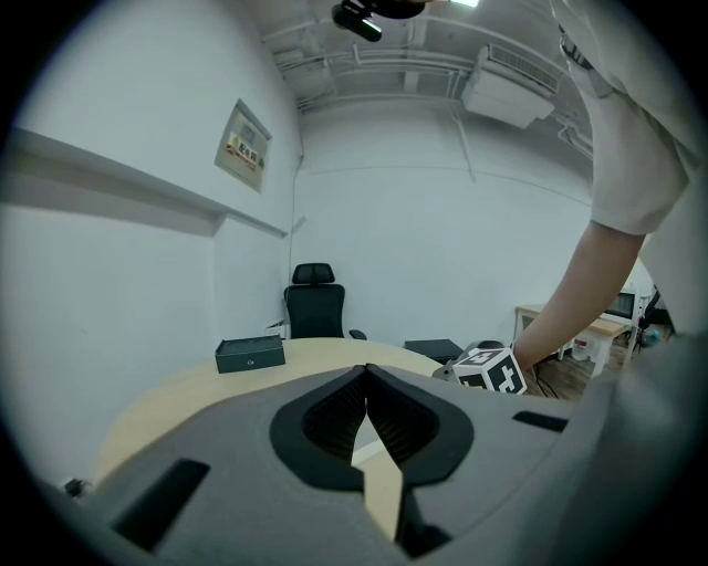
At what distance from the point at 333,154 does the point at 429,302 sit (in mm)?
1720

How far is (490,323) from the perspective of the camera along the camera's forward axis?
135.1cm

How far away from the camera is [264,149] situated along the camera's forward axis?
1.015 meters

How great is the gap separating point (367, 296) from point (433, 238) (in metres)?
0.779

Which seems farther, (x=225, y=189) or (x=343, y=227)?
(x=343, y=227)

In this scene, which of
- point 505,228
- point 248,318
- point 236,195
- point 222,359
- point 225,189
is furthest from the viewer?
point 505,228

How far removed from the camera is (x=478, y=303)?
1361 millimetres

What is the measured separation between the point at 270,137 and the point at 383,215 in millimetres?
1182

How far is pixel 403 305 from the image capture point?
4.671 feet

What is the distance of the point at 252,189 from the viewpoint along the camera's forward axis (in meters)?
0.921

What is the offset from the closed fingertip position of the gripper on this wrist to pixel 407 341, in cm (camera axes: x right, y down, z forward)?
(42.8, 46.0, 130.0)

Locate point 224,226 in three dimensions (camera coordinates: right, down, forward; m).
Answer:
(-0.788, -0.337, 0.800)

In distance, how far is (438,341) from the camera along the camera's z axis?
134.0cm

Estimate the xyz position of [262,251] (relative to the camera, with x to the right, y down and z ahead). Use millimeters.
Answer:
(-716, -239, 1144)

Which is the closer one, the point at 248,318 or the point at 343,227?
the point at 248,318

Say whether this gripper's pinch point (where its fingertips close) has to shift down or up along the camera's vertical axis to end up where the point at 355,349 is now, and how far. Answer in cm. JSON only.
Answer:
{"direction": "down", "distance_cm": 23.8}

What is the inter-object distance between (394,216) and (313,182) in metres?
0.847

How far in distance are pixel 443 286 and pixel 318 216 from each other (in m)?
1.298

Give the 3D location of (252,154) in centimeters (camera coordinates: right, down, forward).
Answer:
(-75.4, -92.5, 90.2)

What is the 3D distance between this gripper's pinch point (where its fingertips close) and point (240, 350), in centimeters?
60.5

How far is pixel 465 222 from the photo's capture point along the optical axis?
1356 millimetres

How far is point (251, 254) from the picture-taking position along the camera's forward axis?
1.034 metres

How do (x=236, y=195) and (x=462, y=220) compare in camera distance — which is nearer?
(x=236, y=195)

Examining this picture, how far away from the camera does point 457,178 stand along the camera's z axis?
134.9cm

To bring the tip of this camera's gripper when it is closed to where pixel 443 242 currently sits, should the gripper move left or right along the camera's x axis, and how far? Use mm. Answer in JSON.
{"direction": "right", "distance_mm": 745}

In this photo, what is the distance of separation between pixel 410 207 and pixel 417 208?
61 millimetres

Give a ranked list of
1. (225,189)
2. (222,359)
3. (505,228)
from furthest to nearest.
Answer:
(505,228), (225,189), (222,359)
